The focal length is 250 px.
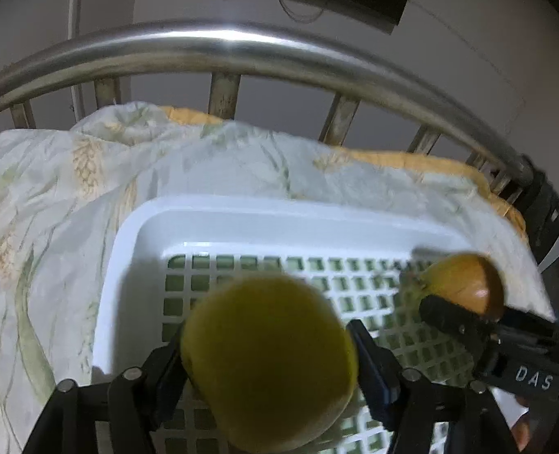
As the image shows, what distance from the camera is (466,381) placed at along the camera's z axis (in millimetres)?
136

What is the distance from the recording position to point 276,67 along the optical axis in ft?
0.721

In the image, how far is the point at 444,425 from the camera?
109 millimetres

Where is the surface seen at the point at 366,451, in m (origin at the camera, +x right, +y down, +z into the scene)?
(0.053, 0.127, 0.095)

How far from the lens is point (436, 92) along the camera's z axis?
257mm

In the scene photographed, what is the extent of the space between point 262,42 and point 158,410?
0.915ft

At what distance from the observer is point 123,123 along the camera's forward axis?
0.664 feet

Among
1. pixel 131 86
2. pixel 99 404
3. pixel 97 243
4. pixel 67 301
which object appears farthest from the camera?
pixel 131 86

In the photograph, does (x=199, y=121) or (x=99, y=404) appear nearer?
(x=99, y=404)

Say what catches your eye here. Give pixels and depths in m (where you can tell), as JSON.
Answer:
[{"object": "wheat-print quilt", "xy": [42, 189]}, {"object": "russet-blushed pear", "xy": [465, 281], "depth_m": 0.128}, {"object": "yellow-green pear", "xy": [269, 363], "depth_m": 0.067}]

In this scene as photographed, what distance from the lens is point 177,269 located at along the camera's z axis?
0.146 meters

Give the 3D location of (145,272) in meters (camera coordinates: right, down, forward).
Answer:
(-0.080, 0.026, 0.134)

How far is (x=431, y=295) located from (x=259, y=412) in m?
0.130

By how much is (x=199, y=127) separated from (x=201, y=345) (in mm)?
218

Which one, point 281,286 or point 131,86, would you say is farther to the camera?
point 131,86

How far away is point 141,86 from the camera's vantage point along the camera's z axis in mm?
218

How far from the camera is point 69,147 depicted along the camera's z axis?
0.159 m

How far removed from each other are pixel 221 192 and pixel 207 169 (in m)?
0.027
